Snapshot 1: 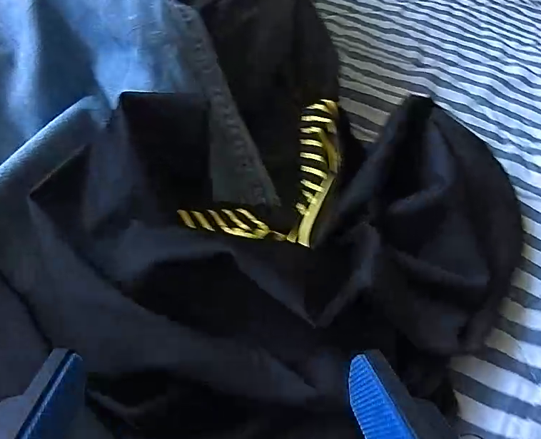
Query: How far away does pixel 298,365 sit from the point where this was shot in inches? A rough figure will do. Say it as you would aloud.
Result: Six inches.
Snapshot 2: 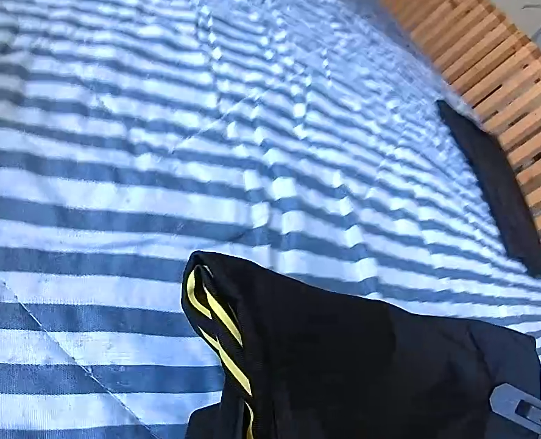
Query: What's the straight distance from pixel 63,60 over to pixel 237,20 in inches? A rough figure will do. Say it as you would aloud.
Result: Eight inches.
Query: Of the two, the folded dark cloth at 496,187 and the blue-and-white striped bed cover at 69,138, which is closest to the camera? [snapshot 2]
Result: The blue-and-white striped bed cover.
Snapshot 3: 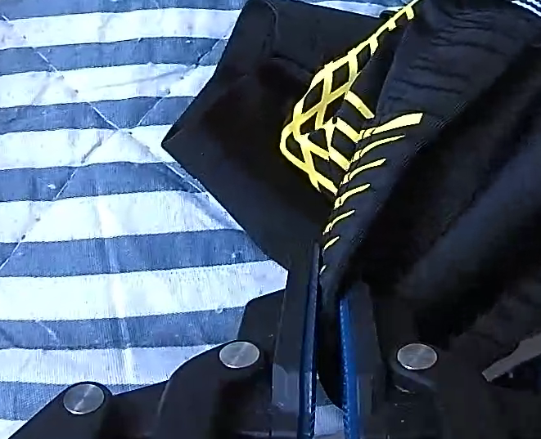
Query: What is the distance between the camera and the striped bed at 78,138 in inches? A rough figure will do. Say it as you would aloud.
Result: Six inches.
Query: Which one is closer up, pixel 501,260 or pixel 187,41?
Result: Pixel 501,260.
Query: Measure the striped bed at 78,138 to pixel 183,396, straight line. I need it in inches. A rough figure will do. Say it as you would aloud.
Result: Four inches.
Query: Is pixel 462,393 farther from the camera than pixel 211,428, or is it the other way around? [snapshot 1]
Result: Pixel 462,393.
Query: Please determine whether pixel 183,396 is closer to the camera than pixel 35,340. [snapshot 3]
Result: Yes.
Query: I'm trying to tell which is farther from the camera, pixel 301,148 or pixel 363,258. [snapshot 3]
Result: Pixel 301,148.
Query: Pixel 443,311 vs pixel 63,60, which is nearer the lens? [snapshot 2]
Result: Pixel 63,60.
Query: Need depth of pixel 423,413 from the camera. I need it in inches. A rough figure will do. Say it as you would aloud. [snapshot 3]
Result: Three inches.
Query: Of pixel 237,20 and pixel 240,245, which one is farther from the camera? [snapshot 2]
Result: Pixel 237,20.
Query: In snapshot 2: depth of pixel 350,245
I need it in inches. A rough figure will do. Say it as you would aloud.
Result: Nine inches.
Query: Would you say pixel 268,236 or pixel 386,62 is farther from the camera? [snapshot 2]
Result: Pixel 386,62.
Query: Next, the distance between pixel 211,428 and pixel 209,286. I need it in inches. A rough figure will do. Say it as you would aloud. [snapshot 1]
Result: Two inches.
